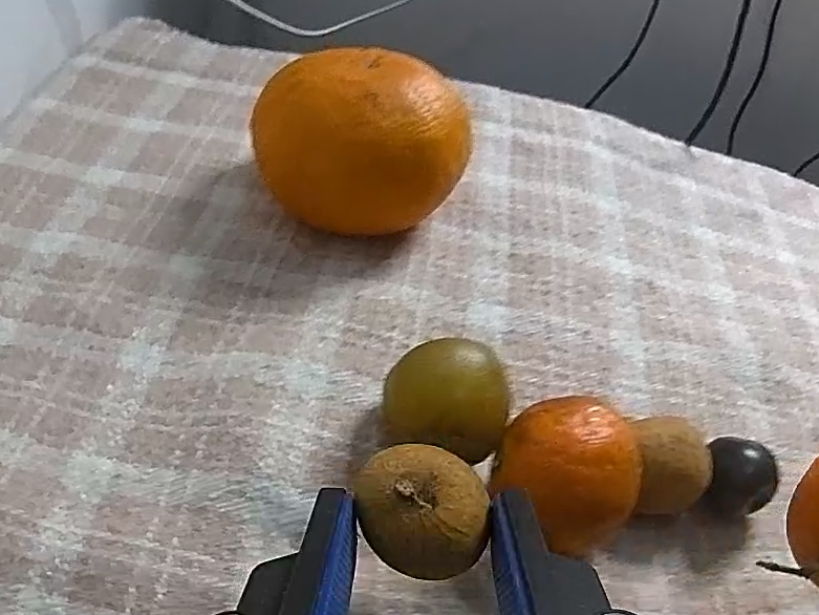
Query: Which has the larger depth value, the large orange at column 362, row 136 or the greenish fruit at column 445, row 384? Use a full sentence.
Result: From the camera's viewpoint, the farther of the large orange at column 362, row 136 and the greenish fruit at column 445, row 384 is the large orange.
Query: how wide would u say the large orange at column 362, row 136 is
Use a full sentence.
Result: The large orange at column 362, row 136 has a width of 7.2 cm.
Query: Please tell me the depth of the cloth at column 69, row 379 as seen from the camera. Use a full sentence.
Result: Looking through the camera, the cloth at column 69, row 379 is about 15.7 cm away.
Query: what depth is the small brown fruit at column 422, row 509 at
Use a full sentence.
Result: The photo places the small brown fruit at column 422, row 509 at a depth of 11.3 cm.
